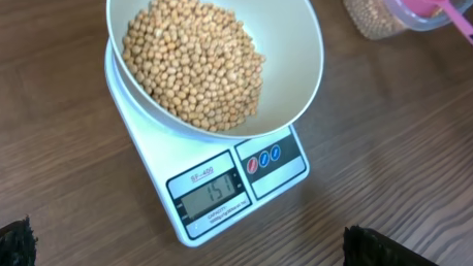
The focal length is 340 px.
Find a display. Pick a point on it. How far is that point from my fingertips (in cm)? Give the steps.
Where the fingertips would meet: at (194, 242), depth ≈ 9.5 cm
Display: at (216, 190), depth ≈ 29.5 cm
Forward = object depth − fingertip depth = 29.5 − 9.5 = 20.0 cm
Right of the fingertips ≈ 1.7 cm
Down from the fingertips ≈ 2.5 cm
Distance = √(forward² + right² + down²) = √(20.0² + 1.7² + 2.5²) = 20.2 cm
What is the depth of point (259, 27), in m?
0.31
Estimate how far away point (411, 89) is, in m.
0.44
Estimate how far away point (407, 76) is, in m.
0.45
